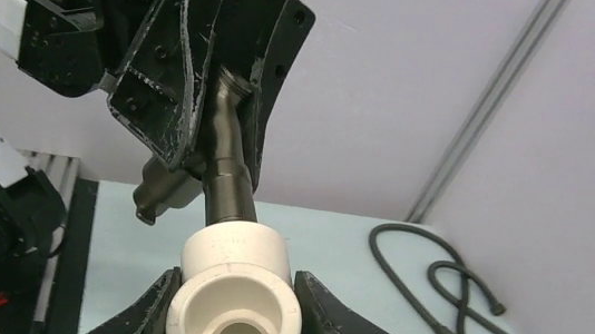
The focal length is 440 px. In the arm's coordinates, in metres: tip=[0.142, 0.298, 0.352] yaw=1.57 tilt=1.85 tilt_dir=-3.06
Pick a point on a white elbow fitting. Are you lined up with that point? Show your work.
White elbow fitting: pixel (234, 323)
Where the gripper would land if it went straight down: (239, 280)
Offset right in the picture: about -0.009 m
Offset up in the picture: about -0.045 m
Picture right, in the arm's axes = (cos(yaw), sin(yaw)) = (cos(1.57), sin(1.57)) = (0.001, 1.000)
Picture up, in the arm's axes = (-sin(yaw), cos(yaw)) = (-1.000, 0.001)
Move = offset right * picture right + offset up * picture up = -0.009 * (0.001, 1.000) + (-0.045) * (-1.000, 0.001) = (0.045, -0.009) m
Target = tip + move = (0.142, 0.298) + (0.045, -0.009) = (0.187, 0.289) m
Length of the move = sqrt(0.045^2 + (-0.009)^2) = 0.046 m
Lined up (within 0.02 m)? 0.046 >= 0.02, so no
